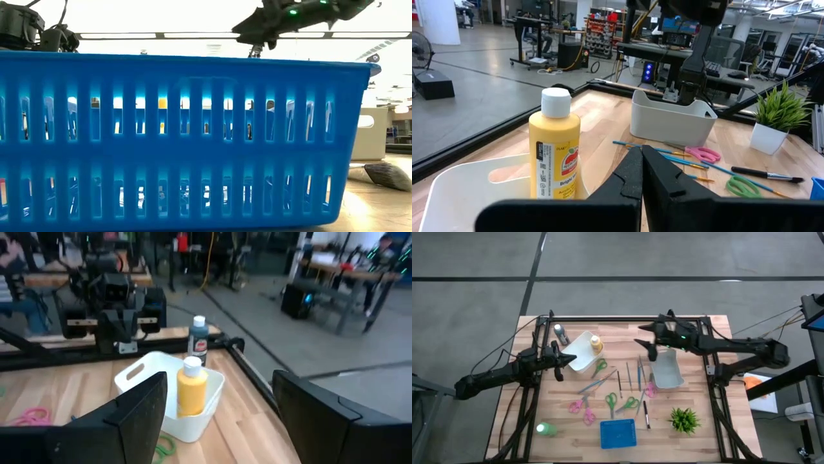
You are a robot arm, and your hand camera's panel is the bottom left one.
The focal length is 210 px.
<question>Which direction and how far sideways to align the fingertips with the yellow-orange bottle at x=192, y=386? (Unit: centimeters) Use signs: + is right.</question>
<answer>-3.1</answer>
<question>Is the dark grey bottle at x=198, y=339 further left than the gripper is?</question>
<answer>Yes</answer>
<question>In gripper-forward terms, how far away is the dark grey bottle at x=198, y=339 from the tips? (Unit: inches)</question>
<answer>15.4</answer>
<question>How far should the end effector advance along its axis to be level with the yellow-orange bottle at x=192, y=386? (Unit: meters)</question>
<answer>0.188</answer>
